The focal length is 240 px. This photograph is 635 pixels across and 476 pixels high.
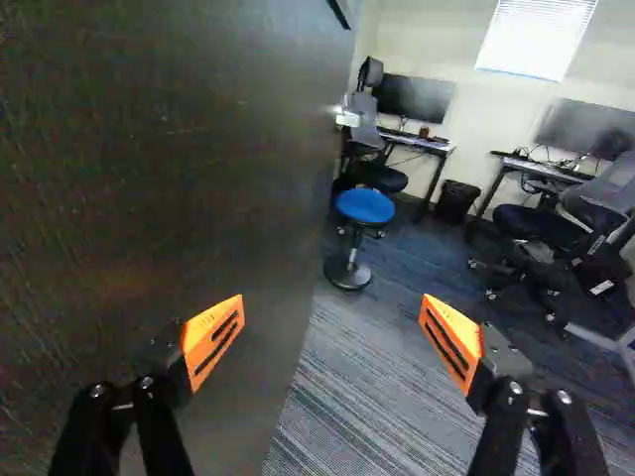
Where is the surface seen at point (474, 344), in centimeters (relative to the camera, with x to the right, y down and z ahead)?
(7.9, 5.1, 12.4)

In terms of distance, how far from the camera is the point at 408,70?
248.1 centimetres

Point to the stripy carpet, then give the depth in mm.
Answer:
(348, 406), 943 mm

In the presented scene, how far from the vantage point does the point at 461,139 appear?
8.077 feet

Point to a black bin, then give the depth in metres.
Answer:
(456,202), 2.532 metres

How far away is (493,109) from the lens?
2.219 metres

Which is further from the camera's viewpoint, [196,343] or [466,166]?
[466,166]

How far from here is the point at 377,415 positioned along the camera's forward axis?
0.932 meters

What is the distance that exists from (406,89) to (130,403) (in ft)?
9.929

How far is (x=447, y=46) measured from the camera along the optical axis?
223.3 cm

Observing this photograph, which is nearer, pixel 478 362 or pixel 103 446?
pixel 103 446

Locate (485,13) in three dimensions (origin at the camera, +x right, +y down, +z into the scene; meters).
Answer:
(1.410, -2.080, 2.005)

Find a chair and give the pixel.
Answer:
(371,163)

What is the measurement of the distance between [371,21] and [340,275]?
262.6 centimetres

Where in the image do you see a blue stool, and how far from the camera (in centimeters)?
[365,206], 124.2 centimeters

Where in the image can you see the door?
[149, 148]

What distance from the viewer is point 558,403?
0.095 meters

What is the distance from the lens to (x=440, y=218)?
269.5 cm

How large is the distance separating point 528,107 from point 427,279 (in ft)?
6.212

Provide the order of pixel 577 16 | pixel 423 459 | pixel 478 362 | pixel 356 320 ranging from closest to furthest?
pixel 478 362 < pixel 423 459 < pixel 356 320 < pixel 577 16

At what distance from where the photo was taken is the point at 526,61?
1.984 m

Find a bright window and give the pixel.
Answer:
[536, 40]

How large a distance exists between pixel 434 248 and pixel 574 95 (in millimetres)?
1733
